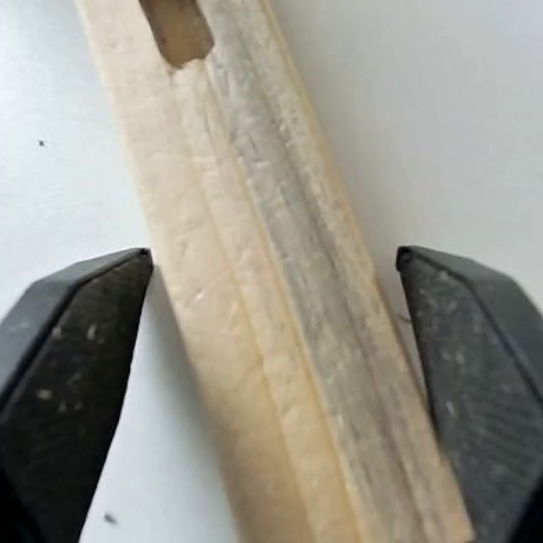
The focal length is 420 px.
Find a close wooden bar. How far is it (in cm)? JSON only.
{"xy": [328, 452], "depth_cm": 7.9}
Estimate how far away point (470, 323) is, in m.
0.067
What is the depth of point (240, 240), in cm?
8.3
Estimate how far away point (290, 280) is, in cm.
8.4
